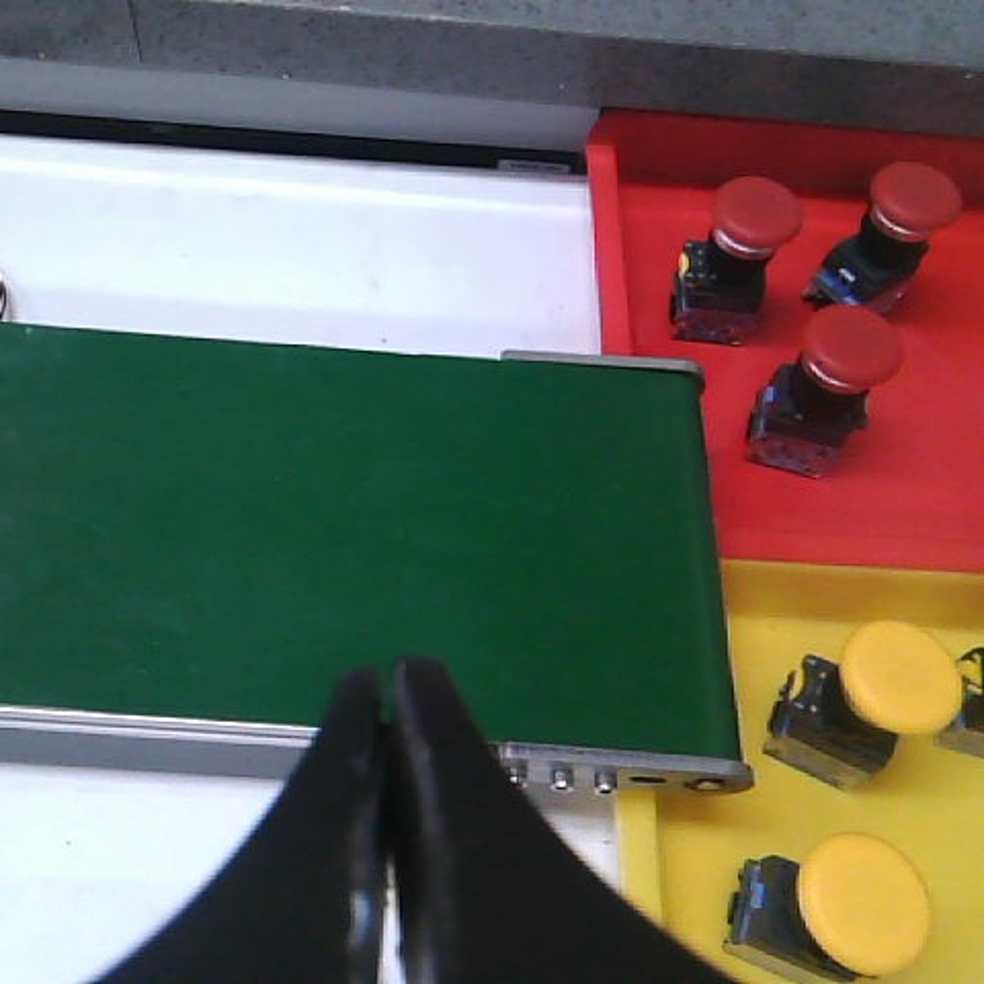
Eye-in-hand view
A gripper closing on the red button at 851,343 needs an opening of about 3.7 centimeters.
